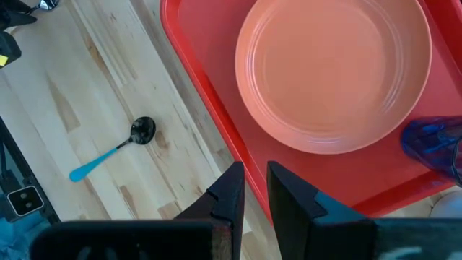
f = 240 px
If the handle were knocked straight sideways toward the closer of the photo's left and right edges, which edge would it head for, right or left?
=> left
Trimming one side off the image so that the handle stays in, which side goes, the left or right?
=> right
